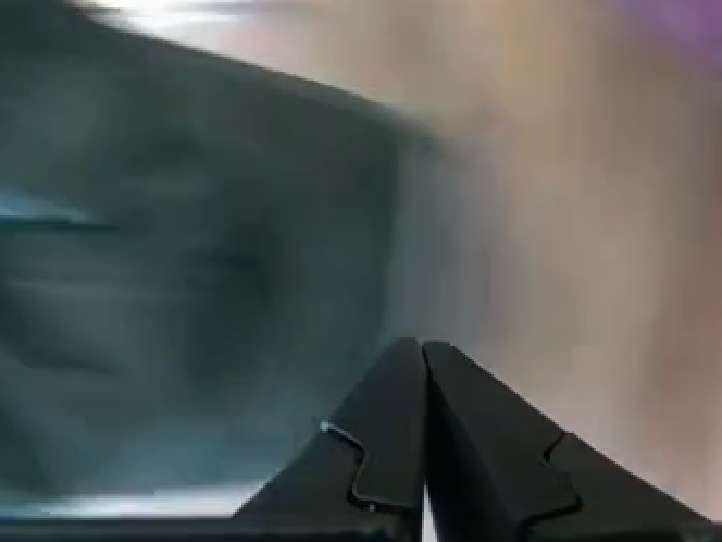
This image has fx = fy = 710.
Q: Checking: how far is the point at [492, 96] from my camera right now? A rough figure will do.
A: I'd say 11 in.
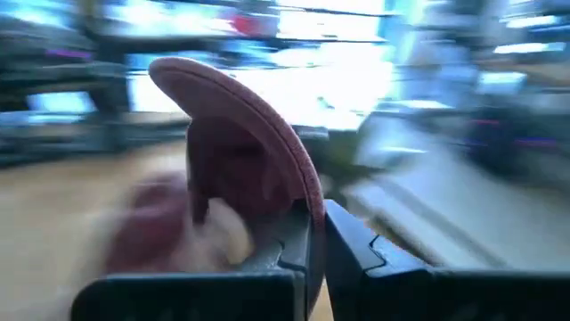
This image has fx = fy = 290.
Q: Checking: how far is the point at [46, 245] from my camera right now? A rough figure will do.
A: I'd say 16 in.
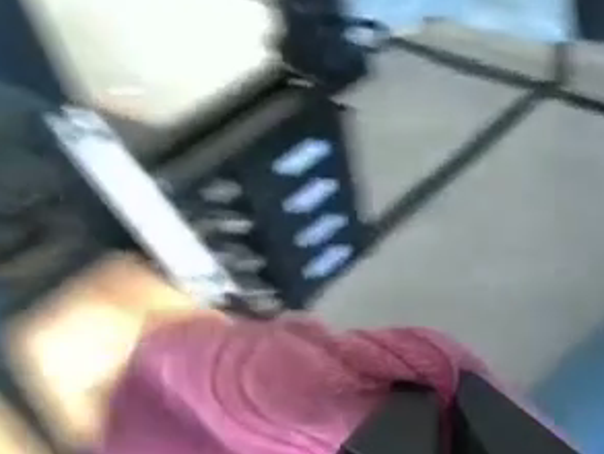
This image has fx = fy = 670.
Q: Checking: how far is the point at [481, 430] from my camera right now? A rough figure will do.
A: I'd say 3 in.
